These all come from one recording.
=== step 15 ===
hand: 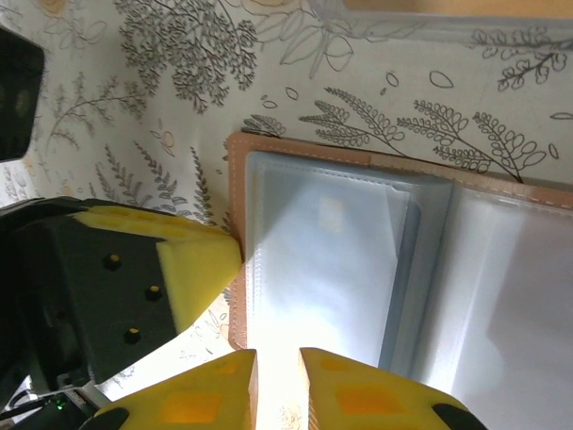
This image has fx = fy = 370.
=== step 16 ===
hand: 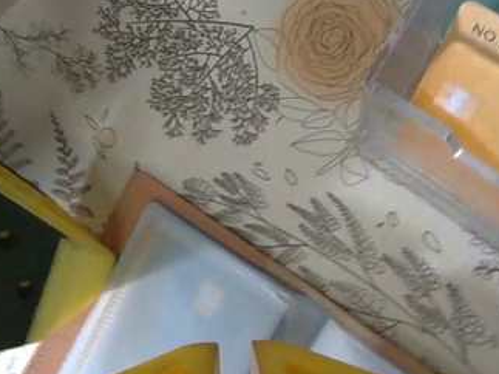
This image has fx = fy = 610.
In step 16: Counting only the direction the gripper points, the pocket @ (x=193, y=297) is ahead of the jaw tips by 3.5 in.
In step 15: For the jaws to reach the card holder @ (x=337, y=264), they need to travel 0.8 in right, 0.5 in up and 1.2 in forward.
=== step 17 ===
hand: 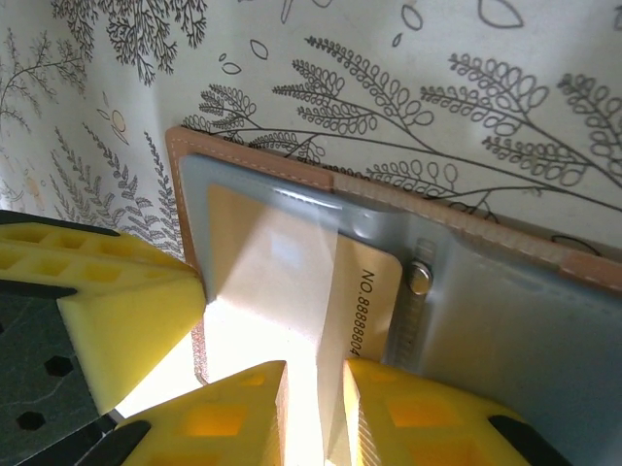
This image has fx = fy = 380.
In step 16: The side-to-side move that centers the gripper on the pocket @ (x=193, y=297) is 0.5 in left.
